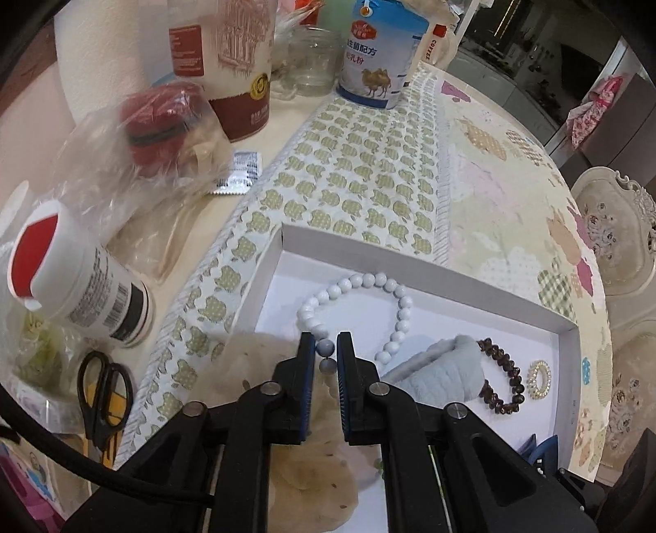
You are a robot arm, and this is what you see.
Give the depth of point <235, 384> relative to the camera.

0.113 m

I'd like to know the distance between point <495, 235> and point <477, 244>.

0.042 m

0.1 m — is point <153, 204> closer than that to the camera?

no

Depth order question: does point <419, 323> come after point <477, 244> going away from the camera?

no

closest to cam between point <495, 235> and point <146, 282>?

point <146, 282>

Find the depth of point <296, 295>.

0.173 m

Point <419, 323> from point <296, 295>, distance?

0.094 m

